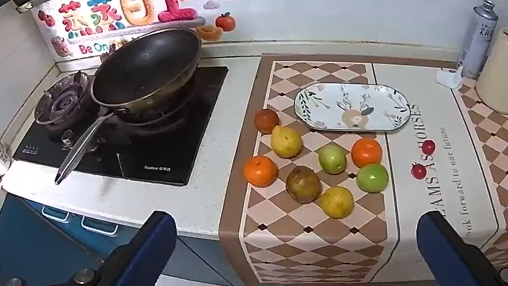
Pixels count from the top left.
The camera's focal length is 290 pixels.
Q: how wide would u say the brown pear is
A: 0.06 m.
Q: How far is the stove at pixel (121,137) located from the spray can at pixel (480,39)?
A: 1.00 m.
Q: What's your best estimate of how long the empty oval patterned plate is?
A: 0.28 m.
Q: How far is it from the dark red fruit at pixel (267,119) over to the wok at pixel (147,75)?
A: 0.38 m.
